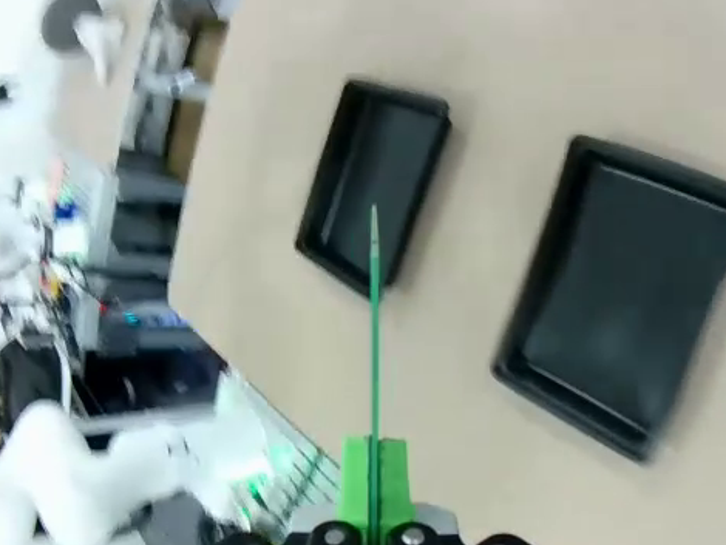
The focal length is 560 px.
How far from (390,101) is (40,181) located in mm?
2267

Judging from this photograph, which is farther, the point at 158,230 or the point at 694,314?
the point at 158,230

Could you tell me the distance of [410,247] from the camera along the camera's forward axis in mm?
514

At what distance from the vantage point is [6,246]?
1502 millimetres

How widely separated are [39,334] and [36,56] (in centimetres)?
179.5

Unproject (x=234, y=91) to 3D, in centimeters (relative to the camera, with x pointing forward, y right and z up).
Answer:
(76.1, -18.6, 26.5)

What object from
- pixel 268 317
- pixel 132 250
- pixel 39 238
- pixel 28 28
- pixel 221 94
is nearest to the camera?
pixel 268 317

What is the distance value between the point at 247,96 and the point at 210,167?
0.417 feet

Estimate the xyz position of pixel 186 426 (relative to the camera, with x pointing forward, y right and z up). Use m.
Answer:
(0.826, -0.284, -0.243)

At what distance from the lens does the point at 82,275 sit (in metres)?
1.669

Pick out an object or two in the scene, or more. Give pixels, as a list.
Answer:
- BCB (374, 324)

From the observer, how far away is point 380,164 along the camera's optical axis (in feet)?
1.791

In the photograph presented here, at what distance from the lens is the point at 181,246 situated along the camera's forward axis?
0.850 m

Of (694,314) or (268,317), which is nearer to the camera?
(694,314)

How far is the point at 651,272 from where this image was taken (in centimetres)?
35.0

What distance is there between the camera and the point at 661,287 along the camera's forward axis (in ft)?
1.128

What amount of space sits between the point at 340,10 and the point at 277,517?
759 millimetres

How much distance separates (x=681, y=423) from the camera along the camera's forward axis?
12.71 inches
